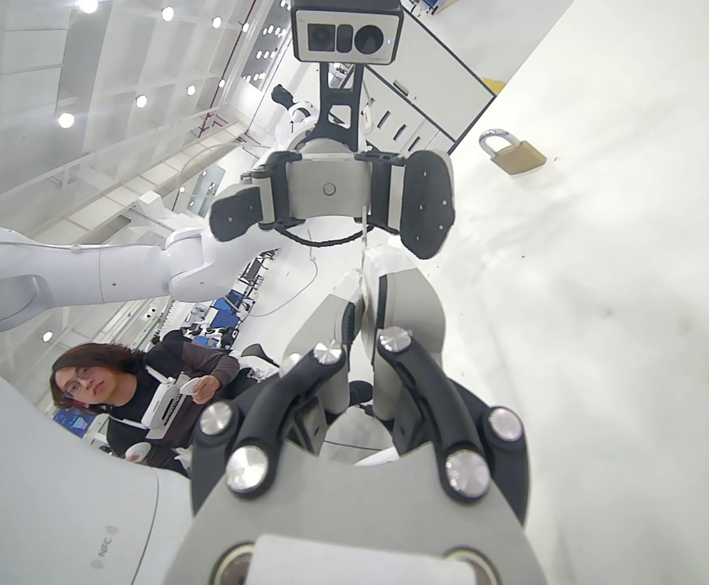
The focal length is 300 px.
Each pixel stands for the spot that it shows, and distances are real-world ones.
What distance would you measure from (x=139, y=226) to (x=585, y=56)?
20.299ft

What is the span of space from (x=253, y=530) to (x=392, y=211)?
0.164 meters

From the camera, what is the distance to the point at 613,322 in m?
0.176

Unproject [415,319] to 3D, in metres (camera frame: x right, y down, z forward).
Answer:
(0.019, 0.009, 0.095)

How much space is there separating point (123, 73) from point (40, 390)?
4.837 metres

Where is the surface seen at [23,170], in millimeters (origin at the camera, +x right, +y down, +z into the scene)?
(-3889, -1414, 3006)

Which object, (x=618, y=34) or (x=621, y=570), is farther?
(x=618, y=34)

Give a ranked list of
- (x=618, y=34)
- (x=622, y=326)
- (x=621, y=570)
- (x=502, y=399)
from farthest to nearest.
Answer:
(x=618, y=34) > (x=502, y=399) > (x=622, y=326) > (x=621, y=570)

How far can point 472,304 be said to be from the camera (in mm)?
291

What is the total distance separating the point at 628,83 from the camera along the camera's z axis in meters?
0.235

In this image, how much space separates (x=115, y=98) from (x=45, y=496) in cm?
529.8

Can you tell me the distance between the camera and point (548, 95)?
1.078 feet

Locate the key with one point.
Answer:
(365,236)

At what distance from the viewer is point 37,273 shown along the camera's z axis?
14.64 inches

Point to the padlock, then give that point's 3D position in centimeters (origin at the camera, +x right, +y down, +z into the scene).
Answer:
(510, 152), at (16.1, -14.3, 29.8)

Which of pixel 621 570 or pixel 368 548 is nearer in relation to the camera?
pixel 368 548

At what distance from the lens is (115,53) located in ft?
10.317

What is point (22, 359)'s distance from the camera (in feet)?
13.418

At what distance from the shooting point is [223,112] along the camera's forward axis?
18.593 ft
